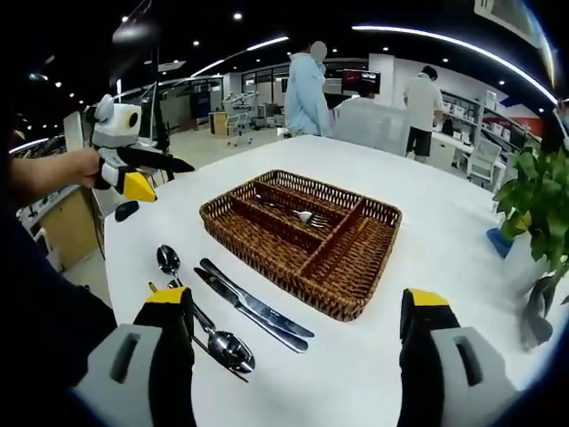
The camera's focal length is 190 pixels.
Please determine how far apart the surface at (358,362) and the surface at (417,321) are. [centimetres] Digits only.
17.3
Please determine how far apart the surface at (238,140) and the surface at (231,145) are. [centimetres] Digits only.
34.6
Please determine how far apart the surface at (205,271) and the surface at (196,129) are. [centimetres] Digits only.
668.1
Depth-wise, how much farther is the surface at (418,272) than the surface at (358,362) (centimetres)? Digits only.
10.9
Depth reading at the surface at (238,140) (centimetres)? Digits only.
386.6
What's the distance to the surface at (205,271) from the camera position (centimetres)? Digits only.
28.3
